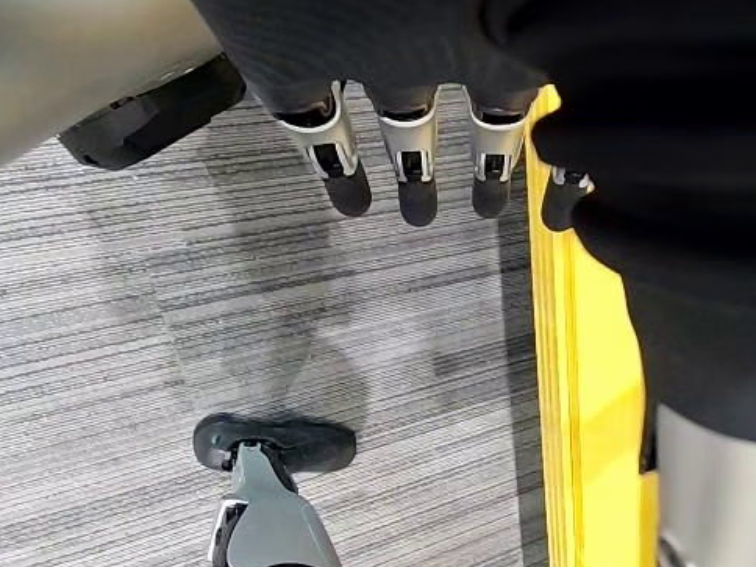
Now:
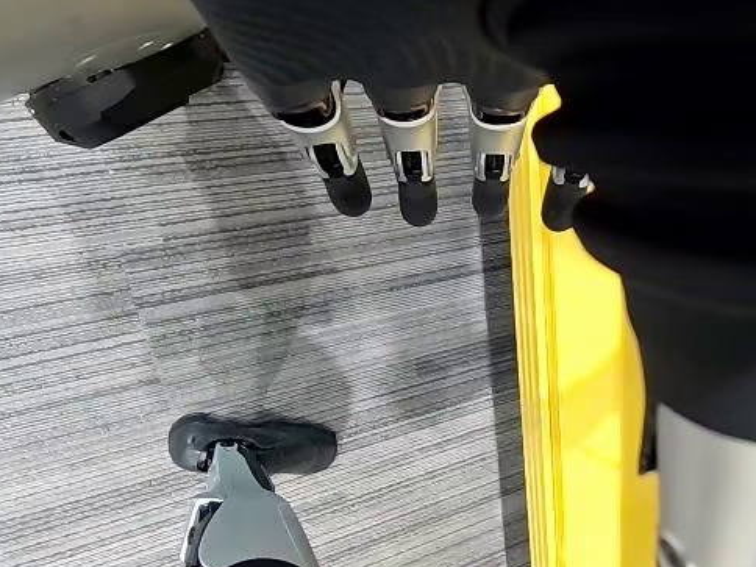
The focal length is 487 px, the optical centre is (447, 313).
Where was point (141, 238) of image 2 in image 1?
[165, 242]
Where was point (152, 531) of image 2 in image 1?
[177, 528]
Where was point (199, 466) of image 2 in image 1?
[223, 465]
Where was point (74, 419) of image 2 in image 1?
[102, 419]
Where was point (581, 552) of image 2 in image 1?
[600, 554]
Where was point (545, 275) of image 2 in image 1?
[567, 281]
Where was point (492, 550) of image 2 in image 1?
[509, 547]
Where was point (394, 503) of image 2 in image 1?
[412, 501]
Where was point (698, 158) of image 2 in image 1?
on the gripper
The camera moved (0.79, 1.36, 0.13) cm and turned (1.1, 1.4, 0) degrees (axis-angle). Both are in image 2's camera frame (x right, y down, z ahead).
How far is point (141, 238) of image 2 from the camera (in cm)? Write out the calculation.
Same point in image 1: (165, 242)
Lens distortion: small
With the camera's turn undone = (165, 242) rotated by (-1.1, -1.4, 0) degrees = (150, 251)
Shift in y = 251 - 238 = 13 px
Pixels from centre = 251 - 313 = -62 px
Depth = (focal length * move down - pixels from centre * move ahead) / shift = (487 * 1.36 - (-62) * 0.13) / 13 = (662.32 - (-8.06)) / 13 = 670.38 / 13 = 51.6 cm
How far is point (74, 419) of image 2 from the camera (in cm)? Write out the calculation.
Same point in image 1: (102, 419)
Lens distortion: small
With the camera's turn undone = (102, 419) rotated by (-1.1, -1.4, 0) degrees = (82, 431)
Shift in y = 431 - 419 = 12 px
Pixels from centre = 431 - 313 = 118 px
Depth = (focal length * move down - pixels from centre * move ahead) / shift = (487 * 1.36 - 118 * 0.13) / 12 = (662.32 - 15.34) / 12 = 646.98 / 12 = 53.9 cm
